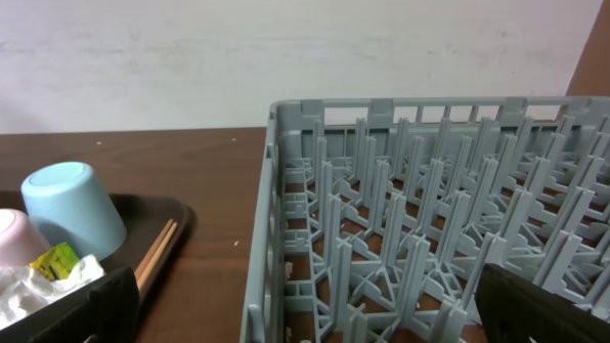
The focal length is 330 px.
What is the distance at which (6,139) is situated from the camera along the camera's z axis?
580 mm

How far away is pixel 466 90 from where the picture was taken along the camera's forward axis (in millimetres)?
588

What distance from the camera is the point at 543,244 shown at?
338 millimetres

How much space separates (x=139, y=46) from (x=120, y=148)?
0.550 ft

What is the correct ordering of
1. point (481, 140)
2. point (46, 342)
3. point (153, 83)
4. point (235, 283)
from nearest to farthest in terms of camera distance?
point (46, 342) < point (235, 283) < point (481, 140) < point (153, 83)

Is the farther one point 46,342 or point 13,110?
point 13,110

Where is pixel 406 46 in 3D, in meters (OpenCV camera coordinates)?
(0.169, -0.207, 0.548)

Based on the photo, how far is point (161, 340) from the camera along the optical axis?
256 millimetres

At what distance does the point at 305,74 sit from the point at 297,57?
0.03m

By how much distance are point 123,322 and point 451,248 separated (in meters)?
0.28

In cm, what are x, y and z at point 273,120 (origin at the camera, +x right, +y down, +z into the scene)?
(-3.4, -5.5, 35.9)

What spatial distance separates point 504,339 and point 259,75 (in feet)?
1.77

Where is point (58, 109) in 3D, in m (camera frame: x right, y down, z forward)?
(-0.431, -0.109, 0.580)

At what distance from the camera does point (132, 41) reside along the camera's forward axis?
526 mm

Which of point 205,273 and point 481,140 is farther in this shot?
point 481,140

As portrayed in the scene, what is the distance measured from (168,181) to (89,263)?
0.653 feet

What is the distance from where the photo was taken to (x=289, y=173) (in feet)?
1.43

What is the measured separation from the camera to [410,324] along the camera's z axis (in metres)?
0.25

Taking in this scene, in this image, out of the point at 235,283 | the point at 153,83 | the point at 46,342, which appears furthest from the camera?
the point at 153,83

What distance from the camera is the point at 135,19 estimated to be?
20.12 inches

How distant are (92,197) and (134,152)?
9.69 inches

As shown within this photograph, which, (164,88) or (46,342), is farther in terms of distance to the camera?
(164,88)

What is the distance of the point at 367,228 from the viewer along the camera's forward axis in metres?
0.35
